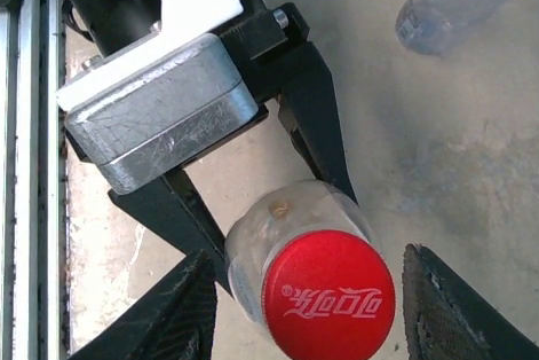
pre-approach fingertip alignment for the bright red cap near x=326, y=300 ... Right 0.004 m, down 0.008 m
